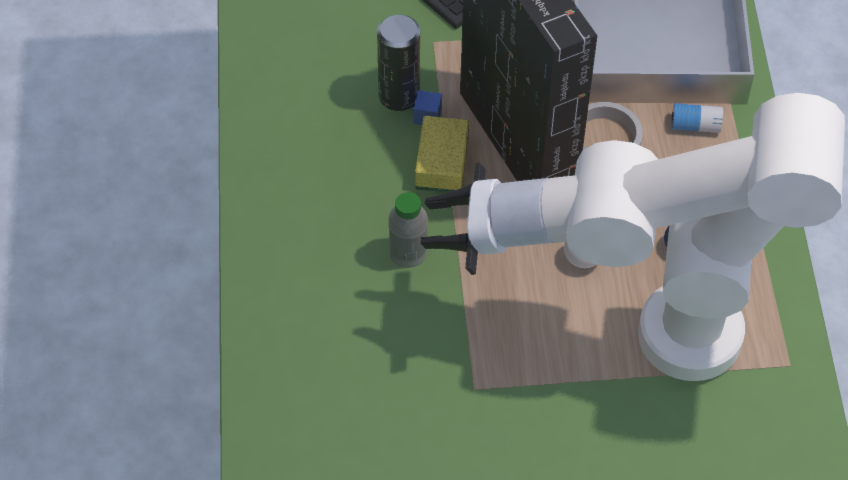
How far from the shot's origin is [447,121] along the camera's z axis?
2297 millimetres

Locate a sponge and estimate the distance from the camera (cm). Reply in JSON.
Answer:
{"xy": [441, 154], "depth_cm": 226.8}

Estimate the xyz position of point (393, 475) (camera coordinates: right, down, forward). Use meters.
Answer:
(-0.034, 0.264, 2.068)

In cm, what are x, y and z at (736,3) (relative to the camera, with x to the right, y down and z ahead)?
(41.1, -31.1, 242.6)

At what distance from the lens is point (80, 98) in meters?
3.315

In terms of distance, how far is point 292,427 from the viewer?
2101 millimetres

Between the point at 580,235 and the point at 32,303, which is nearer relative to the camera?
the point at 580,235

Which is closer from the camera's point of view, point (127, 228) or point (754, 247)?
point (754, 247)

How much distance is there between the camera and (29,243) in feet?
10.303

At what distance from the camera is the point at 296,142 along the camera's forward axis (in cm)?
232.7

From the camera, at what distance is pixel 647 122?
2.346 meters

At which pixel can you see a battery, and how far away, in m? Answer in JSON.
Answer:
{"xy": [697, 118], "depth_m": 2.313}

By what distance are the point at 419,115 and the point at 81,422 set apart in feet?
3.085

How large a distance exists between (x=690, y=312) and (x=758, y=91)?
46.0 centimetres

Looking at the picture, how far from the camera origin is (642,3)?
2.453 metres

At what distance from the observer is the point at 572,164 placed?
2.213 m

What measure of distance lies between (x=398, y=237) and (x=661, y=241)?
327mm

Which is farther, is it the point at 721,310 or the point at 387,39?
the point at 387,39

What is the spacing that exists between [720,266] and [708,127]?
1.287 ft
